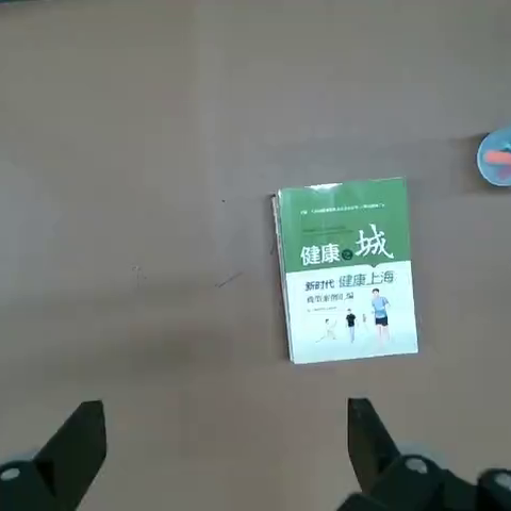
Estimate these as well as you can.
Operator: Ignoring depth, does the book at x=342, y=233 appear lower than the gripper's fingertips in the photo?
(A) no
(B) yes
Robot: (A) no
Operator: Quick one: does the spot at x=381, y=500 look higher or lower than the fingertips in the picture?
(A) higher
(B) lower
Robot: (B) lower
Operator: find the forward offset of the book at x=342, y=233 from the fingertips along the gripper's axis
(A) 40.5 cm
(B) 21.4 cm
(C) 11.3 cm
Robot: (A) 40.5 cm
